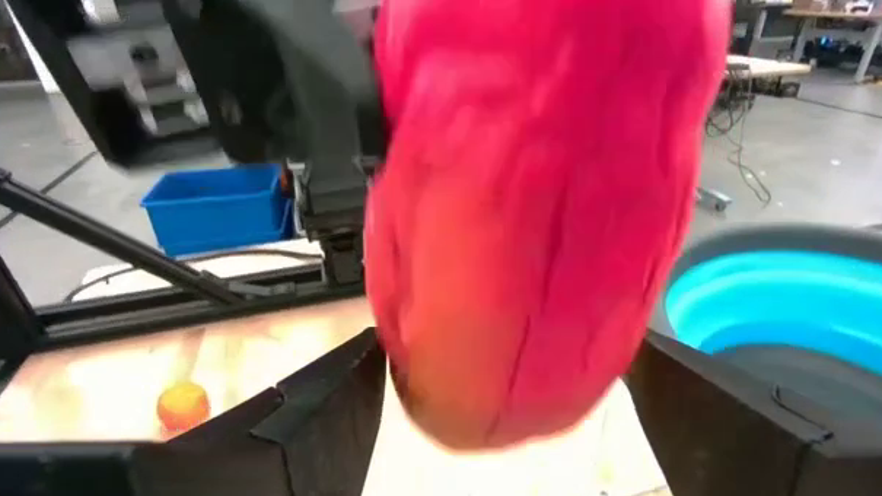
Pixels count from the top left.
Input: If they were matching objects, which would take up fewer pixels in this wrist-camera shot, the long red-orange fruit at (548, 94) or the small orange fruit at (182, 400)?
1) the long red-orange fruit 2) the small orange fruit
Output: 2
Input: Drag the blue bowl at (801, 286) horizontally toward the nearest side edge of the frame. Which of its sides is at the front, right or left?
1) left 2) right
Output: 2
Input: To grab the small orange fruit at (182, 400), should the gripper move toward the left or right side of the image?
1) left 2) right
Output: 1
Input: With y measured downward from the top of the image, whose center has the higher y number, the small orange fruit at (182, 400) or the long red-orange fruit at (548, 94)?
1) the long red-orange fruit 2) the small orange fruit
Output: 2
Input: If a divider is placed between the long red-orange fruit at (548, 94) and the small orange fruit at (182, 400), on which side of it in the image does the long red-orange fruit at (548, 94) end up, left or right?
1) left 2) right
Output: 2
